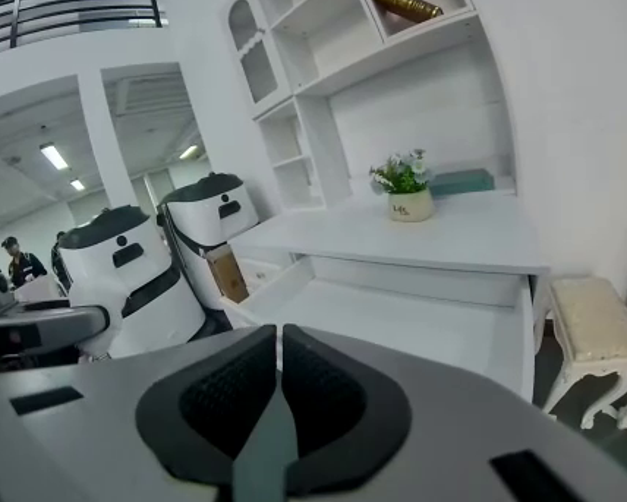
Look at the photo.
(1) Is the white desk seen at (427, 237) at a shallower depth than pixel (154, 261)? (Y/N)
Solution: Y.
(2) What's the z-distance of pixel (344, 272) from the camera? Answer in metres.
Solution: 0.62
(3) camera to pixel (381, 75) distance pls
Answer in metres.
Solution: 0.73
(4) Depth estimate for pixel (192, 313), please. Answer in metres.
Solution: 1.21
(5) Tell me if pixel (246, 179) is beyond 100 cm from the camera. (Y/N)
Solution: Y.
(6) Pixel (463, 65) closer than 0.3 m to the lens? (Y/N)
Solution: N.
